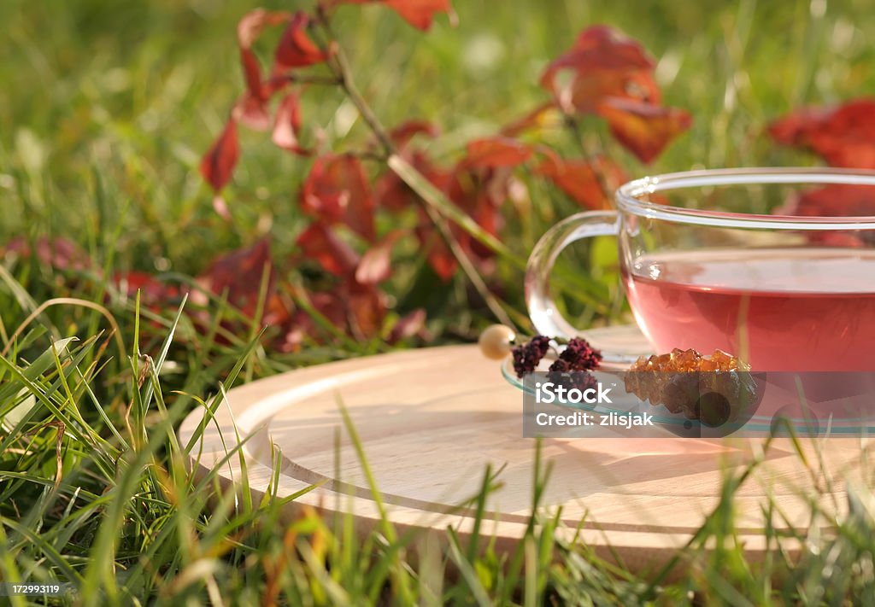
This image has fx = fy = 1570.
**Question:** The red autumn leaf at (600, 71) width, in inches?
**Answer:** 1.2 in wide.

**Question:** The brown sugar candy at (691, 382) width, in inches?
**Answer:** 0.8 in wide.

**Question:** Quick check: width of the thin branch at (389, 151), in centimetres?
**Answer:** Approximately 0.4 cm.

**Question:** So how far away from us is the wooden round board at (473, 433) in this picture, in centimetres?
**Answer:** I'd say 48.5 cm.

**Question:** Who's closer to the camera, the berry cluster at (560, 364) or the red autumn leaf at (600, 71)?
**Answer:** The berry cluster, I think.

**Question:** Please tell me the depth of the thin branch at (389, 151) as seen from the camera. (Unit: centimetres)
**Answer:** That's 62.7 cm.

